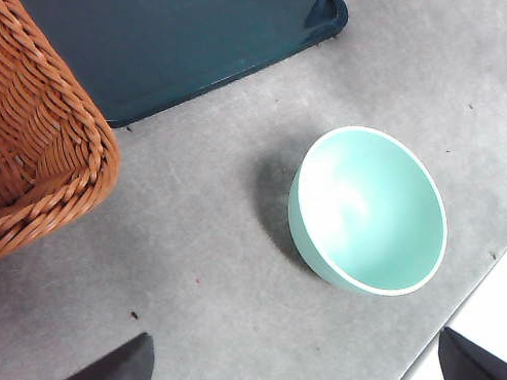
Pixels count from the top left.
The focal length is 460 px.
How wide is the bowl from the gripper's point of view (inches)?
4.6

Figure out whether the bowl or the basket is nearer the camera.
basket

